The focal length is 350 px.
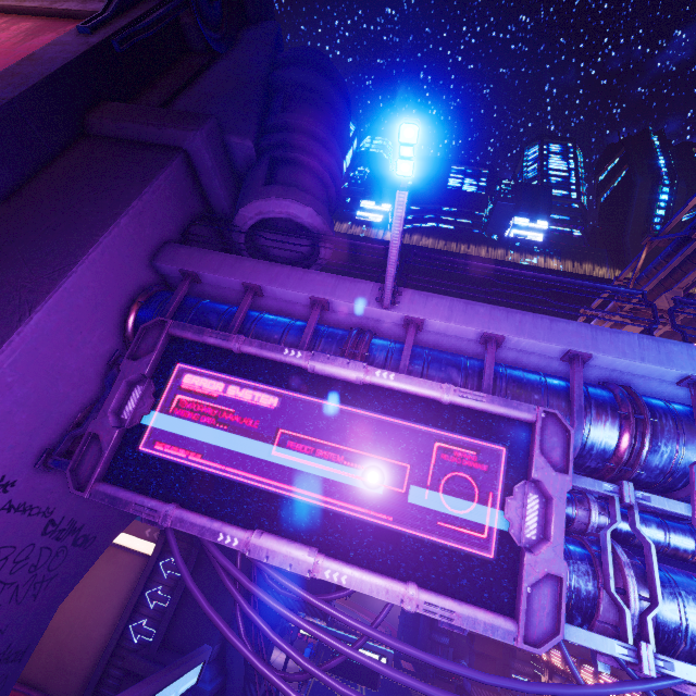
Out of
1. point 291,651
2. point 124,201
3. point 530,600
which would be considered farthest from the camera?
point 124,201

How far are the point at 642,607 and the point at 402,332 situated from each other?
5.75 metres

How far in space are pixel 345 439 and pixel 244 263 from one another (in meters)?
4.54

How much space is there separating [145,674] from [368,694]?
28.3 metres

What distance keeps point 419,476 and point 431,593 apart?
56.8 inches

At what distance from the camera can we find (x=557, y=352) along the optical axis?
21.4 ft

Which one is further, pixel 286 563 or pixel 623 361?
pixel 623 361

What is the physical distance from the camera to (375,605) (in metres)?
77.6

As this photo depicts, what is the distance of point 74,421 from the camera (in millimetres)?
6793

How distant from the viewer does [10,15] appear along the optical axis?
34.0 ft

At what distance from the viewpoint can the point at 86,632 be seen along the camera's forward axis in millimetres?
18062

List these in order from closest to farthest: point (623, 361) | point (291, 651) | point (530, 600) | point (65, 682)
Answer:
point (530, 600), point (291, 651), point (623, 361), point (65, 682)

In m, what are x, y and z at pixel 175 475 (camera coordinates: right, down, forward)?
(-2.71, 2.01, 5.47)

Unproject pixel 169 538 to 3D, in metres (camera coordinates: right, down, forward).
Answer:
(-3.16, 3.38, 6.16)

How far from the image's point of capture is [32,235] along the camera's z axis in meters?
6.64

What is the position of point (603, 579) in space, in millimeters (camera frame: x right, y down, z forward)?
(3930, 3562, 5363)

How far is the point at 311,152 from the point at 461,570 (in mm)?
9674

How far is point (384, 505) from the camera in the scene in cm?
509

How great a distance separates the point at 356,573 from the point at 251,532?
157 centimetres

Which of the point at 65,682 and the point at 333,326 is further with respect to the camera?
the point at 65,682

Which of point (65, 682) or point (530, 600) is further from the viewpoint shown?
point (65, 682)

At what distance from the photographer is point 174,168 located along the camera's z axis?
310 inches

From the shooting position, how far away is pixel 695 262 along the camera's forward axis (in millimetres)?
13914
